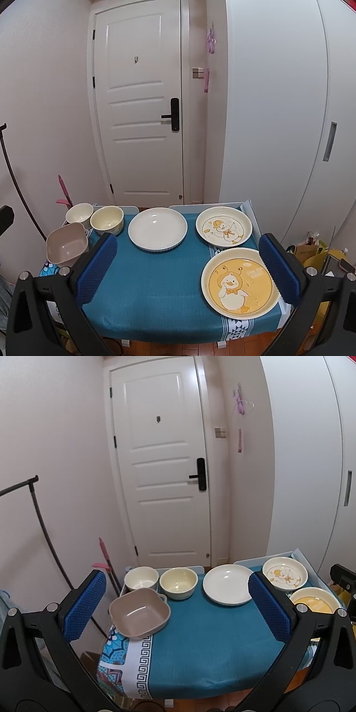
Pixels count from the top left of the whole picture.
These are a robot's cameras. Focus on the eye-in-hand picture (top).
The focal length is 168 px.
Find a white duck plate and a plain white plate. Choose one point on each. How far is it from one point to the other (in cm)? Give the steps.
White duck plate: pixel (224, 226), depth ≈ 51.9 cm
Plain white plate: pixel (158, 228), depth ≈ 51.0 cm
Offset across the image ≈ 21.0 cm
Depth offset = 51.9 − 51.0 = 0.9 cm
Straight-line distance = √(offset across the image² + depth offset²) = √(21.0² + 0.9²) = 21.0 cm
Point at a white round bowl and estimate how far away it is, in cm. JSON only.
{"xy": [79, 214], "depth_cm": 52.1}
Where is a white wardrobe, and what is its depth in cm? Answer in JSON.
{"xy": [296, 123], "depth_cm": 54.4}
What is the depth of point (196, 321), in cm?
27.3
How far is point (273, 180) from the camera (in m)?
0.699
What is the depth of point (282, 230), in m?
0.878
